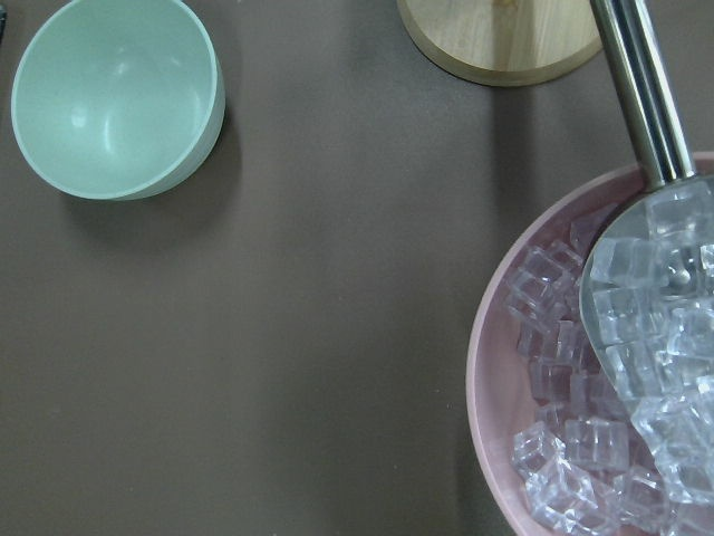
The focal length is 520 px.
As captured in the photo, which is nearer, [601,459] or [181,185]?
[601,459]

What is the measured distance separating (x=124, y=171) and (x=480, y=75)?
0.804ft

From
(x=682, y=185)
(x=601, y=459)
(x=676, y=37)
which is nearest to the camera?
(x=682, y=185)

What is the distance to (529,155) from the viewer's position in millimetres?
325

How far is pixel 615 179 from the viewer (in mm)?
221

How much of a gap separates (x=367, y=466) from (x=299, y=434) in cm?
4.7

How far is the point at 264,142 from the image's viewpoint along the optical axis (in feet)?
1.157

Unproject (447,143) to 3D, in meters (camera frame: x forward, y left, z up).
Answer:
(0.334, -0.058, 0.080)

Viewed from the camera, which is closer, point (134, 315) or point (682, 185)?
point (682, 185)

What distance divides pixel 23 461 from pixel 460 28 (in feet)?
1.353

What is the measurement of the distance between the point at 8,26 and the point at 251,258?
0.896ft

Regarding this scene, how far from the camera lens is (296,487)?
0.325m

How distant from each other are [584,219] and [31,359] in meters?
0.366

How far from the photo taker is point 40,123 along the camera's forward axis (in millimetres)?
330

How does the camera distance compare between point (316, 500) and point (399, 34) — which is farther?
point (399, 34)

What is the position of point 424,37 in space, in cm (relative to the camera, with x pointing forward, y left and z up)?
(33.3, -4.3, 14.8)

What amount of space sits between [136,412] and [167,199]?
14.6 centimetres

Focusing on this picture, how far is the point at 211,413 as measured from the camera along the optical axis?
33.8 cm

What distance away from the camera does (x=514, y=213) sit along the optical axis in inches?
12.72

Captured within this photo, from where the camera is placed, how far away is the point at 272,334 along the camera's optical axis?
0.338 metres

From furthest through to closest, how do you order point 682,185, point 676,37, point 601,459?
point 676,37 > point 601,459 > point 682,185

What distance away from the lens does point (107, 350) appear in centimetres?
35.4

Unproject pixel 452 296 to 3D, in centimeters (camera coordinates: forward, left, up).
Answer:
(32.3, -5.9, -1.9)
